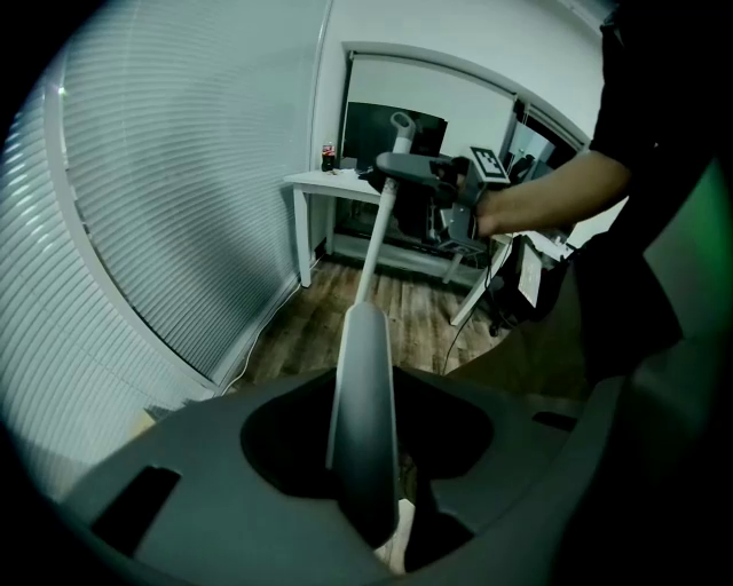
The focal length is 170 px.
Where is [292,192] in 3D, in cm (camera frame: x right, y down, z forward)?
(-42.2, -57.2, 91.1)

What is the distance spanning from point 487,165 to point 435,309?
3.907 ft

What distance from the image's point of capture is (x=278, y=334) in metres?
0.91

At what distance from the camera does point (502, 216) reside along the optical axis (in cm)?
18.5

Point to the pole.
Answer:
(375,235)

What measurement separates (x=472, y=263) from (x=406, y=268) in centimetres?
79.2

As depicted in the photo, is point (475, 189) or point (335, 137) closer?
point (475, 189)

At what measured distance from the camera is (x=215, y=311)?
1.944 feet

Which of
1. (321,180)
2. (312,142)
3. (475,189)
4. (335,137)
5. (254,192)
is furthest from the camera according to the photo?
(335,137)

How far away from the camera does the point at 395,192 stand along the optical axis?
212 millimetres

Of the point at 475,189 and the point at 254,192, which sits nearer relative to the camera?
the point at 475,189

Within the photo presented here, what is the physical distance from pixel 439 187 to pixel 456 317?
3.666ft

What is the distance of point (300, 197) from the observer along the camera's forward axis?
807 mm

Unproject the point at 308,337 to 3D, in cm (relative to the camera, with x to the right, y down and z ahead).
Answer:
(-31.0, 27.6, 93.4)

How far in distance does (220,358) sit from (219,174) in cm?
78.1

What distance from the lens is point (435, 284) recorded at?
4.870 ft

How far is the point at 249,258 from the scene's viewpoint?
2.396 ft

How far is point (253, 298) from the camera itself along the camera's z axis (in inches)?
32.80
